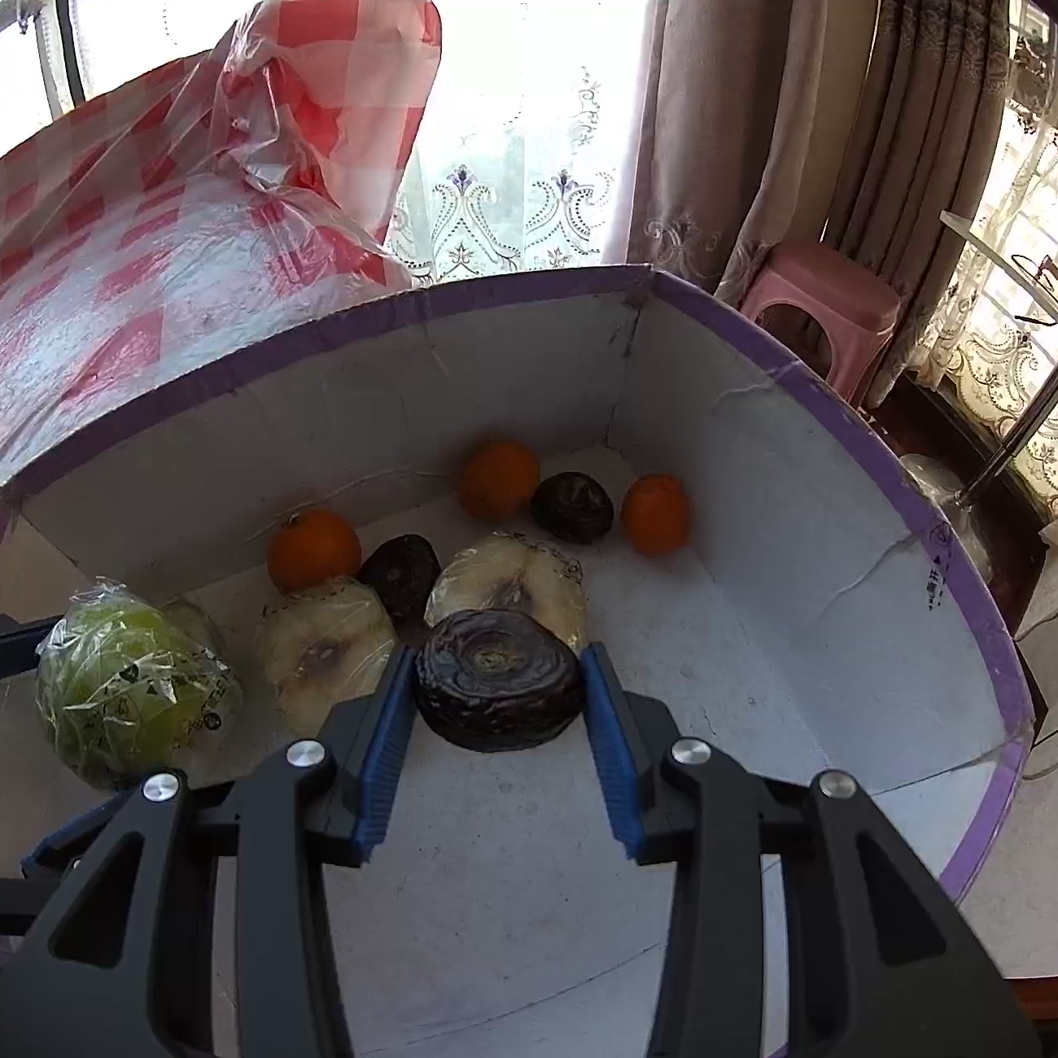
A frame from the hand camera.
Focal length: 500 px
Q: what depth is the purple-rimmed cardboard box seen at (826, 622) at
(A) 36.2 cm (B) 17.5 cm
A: (B)
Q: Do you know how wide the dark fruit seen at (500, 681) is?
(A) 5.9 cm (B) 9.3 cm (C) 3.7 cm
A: (C)
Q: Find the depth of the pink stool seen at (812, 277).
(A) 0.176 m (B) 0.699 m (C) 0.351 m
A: (B)
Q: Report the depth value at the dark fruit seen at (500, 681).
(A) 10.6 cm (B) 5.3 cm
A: (A)
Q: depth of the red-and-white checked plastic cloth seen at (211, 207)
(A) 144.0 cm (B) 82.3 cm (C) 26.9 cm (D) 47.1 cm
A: (C)
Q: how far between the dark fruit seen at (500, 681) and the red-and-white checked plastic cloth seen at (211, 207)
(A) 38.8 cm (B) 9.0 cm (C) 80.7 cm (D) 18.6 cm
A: (A)
